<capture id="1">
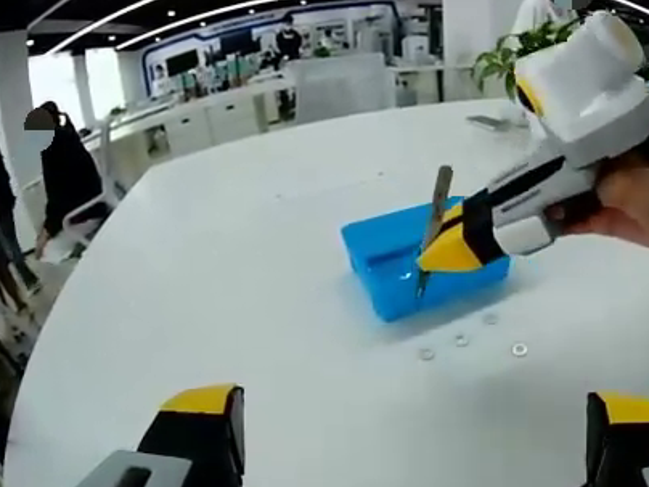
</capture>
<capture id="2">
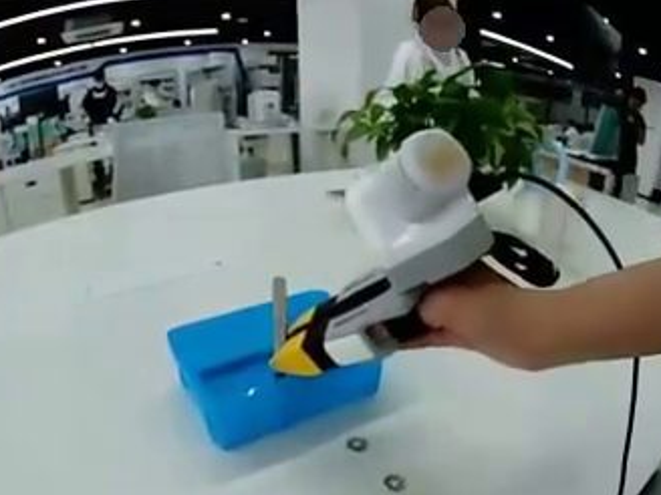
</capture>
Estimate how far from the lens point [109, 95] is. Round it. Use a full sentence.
The photo places point [109, 95] at a depth of 430 cm.
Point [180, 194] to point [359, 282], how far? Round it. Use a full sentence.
From point [180, 194] to point [359, 282] it is 91 cm.
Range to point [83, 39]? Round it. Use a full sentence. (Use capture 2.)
The photo places point [83, 39] at a depth of 395 cm.
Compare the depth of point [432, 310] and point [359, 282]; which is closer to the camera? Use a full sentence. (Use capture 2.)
Looking at point [432, 310] and point [359, 282], the camera sits closer to point [432, 310].
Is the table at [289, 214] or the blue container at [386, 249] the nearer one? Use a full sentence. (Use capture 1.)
Looking at the table at [289, 214] and the blue container at [386, 249], what sits nearer the lens is the blue container.
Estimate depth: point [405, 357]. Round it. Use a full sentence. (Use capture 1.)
Point [405, 357] sits 29 cm from the camera.
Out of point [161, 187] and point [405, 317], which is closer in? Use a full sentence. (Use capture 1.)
From the camera's viewpoint, the closer of point [161, 187] and point [405, 317] is point [405, 317].
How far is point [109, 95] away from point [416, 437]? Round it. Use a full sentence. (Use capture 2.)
Between point [109, 95] and point [416, 437], the distance is 515 cm.
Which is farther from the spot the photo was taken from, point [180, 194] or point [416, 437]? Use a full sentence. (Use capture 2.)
Of point [180, 194] and point [416, 437], the camera is farther from point [180, 194].
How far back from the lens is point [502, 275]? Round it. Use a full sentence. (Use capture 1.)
Point [502, 275] is at a depth of 34 cm.
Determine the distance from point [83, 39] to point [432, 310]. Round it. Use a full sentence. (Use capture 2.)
From point [83, 39] to point [432, 310] it is 533 cm.
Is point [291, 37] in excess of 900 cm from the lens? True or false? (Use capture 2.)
false
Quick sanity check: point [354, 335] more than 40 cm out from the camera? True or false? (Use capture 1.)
false
